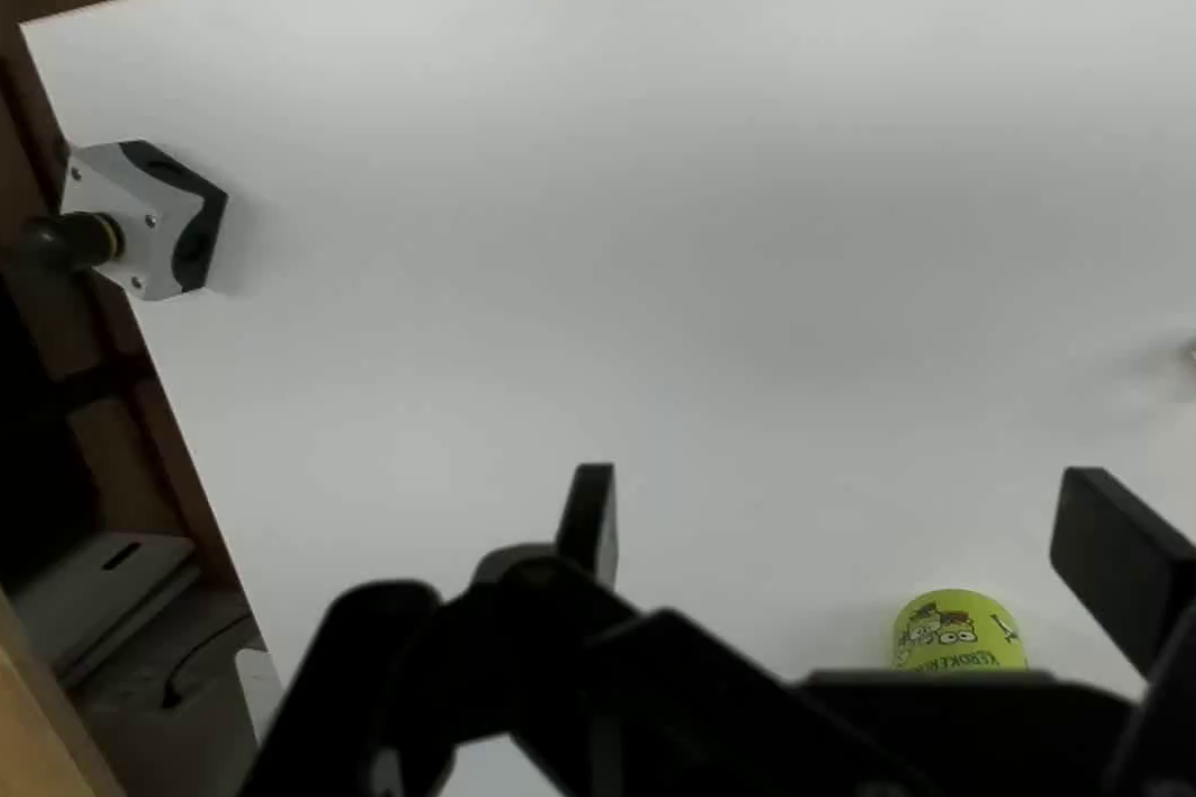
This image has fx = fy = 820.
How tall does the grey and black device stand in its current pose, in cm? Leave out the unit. 8.9
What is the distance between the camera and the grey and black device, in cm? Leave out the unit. 53.9
